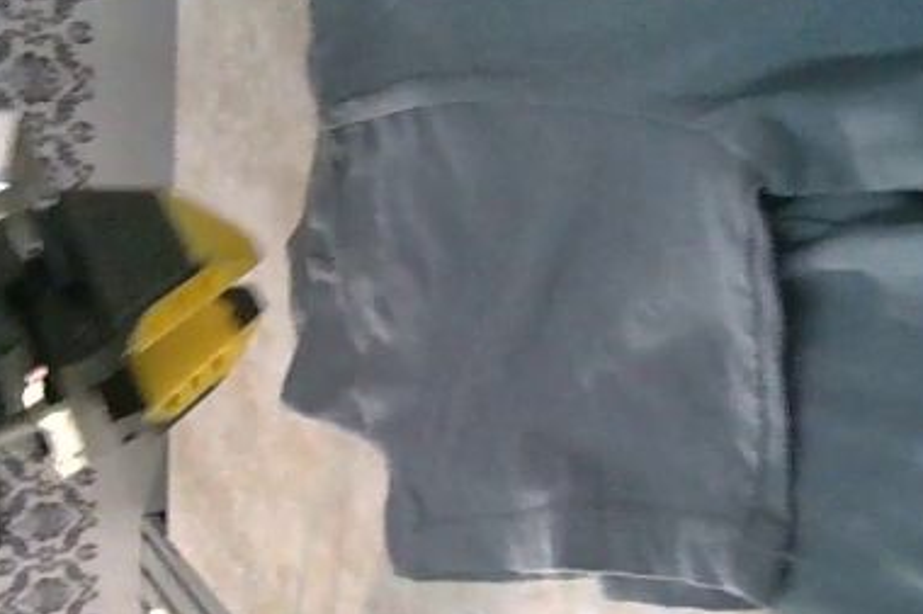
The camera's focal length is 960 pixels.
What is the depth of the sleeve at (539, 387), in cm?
32.1
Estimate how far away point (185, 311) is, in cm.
33.5
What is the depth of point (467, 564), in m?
0.368
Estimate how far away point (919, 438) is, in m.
0.215
